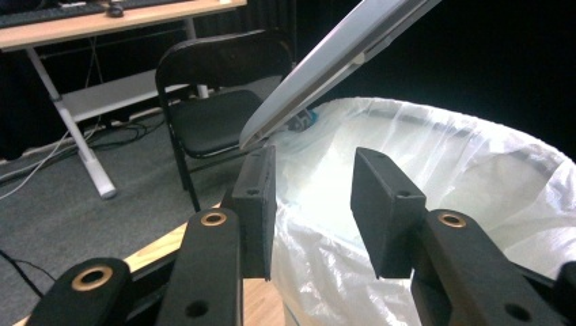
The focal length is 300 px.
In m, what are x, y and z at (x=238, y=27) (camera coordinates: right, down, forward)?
(-0.342, -0.932, 2.020)

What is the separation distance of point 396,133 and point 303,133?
10.7 cm

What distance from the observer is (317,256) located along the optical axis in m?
0.159

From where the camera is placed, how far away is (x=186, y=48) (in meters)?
0.759

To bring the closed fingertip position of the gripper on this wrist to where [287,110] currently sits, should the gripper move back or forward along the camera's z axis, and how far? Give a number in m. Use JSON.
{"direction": "forward", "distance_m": 0.030}

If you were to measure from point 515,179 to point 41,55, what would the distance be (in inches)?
72.96

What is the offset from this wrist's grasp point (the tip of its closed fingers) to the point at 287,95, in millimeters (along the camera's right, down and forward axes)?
(-10, -37, 16)

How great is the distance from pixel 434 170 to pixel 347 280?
180mm

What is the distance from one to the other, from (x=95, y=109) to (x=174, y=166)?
507 millimetres

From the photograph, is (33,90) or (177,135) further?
(33,90)

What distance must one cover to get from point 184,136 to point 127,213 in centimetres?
59.5

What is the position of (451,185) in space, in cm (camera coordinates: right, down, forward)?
(15.2, 2.1, 27.4)

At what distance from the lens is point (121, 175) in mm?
1550

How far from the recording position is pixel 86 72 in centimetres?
154.9

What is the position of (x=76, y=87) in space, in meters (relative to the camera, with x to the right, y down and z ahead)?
(-1.122, -0.403, 1.552)

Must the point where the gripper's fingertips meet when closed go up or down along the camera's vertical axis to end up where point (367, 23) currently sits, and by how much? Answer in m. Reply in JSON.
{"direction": "up", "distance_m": 0.054}

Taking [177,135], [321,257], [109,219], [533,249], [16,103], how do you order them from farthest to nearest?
[16,103]
[109,219]
[177,135]
[533,249]
[321,257]

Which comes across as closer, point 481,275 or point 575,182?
point 481,275

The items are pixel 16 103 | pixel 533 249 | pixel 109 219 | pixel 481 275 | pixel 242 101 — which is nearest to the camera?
pixel 481 275

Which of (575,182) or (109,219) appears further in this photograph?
(109,219)

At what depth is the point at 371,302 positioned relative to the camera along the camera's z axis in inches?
5.53

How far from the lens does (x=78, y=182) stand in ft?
4.980

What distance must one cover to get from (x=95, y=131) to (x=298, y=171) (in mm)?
2057

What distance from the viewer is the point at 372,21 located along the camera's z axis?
0.096 meters

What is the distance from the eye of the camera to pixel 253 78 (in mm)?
986

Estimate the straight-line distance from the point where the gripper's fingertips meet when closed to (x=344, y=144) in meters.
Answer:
0.173

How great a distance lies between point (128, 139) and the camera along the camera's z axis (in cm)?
182.8
